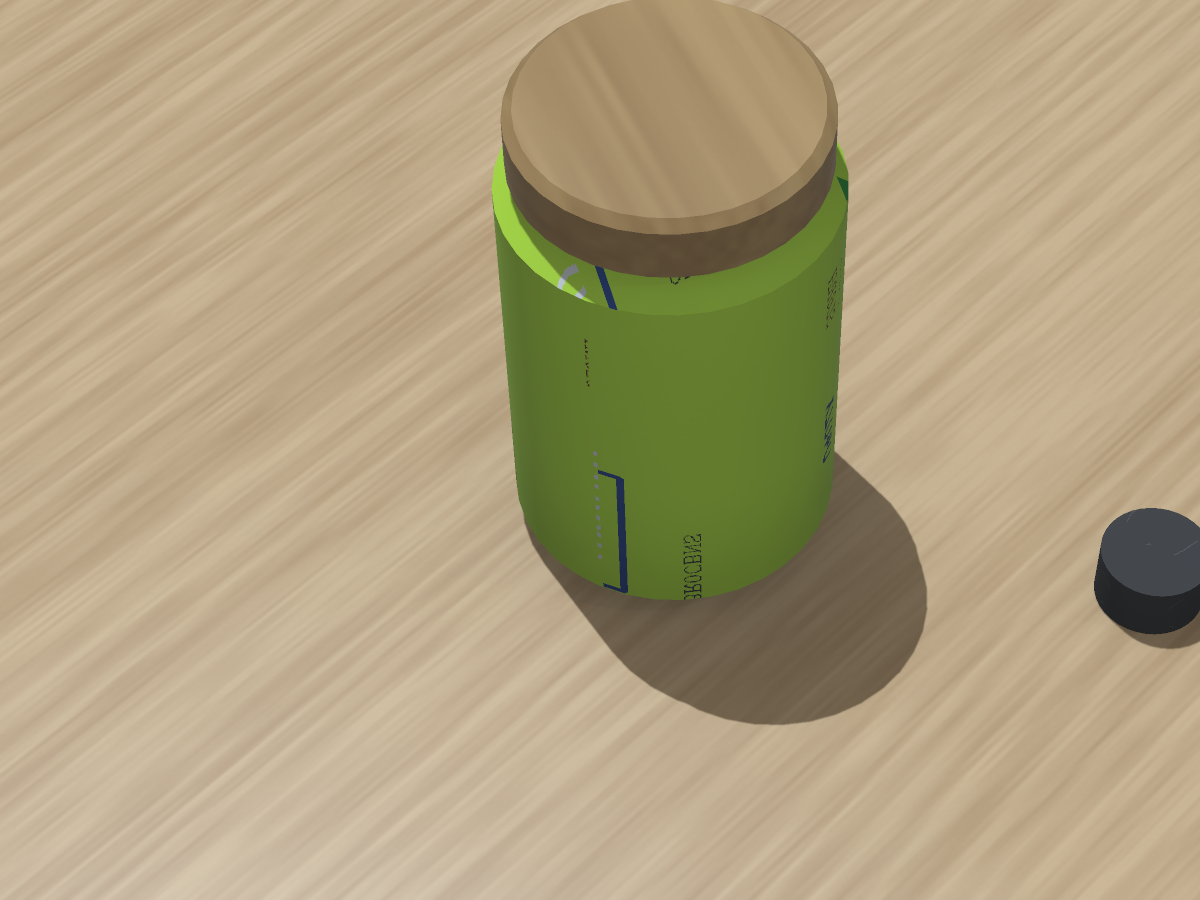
[request] If you measured straight from the cap @ (1149, 571) to the jar @ (672, 293) with a ruler, what would you get (inches)? Answer in JSON.
[reply] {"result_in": 4.9}
[request] How far away from the viewer does the jar @ (672, 293) sit (inches)? Answer in JSON.
[reply] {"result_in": 19.6}
[request] Tell me if the cap @ (1149, 571) is beyond 40 inches from the camera. Answer in JSON.
[reply] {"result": false}
[request] farther from camera: the point at (167, 387) or the point at (680, 214)? Answer in JSON.
[reply] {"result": "point at (167, 387)"}
[request] Need depth of the point at (627, 228) from the camera. Answer in inches. Answer in JSON.
[reply] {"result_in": 19.2}
[request] Report the depth value at the point at (503, 250). Answer in inches. Answer in JSON.
[reply] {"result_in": 20.4}
